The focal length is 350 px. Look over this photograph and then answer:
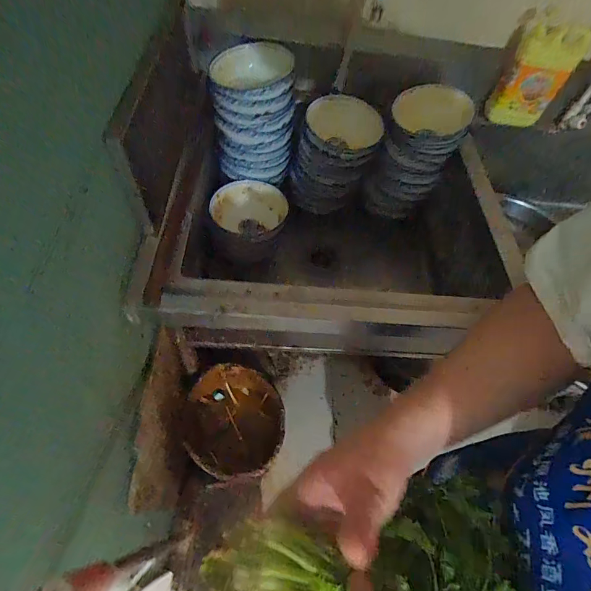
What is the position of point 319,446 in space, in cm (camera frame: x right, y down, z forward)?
(8.5, 53.9, 126.6)

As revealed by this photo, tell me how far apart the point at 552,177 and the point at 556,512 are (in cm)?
121.3

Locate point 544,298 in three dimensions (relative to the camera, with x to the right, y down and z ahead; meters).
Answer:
(0.241, 0.003, 0.342)

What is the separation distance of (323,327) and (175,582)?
667mm

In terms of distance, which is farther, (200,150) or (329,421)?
(329,421)

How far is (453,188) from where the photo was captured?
1011 mm

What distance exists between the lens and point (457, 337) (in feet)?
2.100

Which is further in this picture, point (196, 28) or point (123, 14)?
point (196, 28)

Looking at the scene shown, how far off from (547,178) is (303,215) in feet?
2.619

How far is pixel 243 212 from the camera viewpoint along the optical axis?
957 millimetres

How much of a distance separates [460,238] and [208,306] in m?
0.909

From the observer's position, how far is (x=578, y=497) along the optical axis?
24.8cm

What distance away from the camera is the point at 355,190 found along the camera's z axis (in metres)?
0.993

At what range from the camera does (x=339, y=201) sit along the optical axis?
1.033 meters

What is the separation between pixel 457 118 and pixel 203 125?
0.783 meters

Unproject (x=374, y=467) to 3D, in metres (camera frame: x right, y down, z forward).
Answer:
(0.062, 0.135, 0.277)

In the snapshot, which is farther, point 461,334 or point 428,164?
point 428,164

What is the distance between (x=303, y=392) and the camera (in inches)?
51.81

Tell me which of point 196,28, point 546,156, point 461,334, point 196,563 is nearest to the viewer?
point 461,334

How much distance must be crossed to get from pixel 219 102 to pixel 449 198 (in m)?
0.688

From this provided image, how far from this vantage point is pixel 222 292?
61.0 centimetres

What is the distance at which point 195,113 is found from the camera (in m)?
0.807

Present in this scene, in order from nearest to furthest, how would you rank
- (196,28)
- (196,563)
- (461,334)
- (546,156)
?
(461,334)
(196,563)
(196,28)
(546,156)
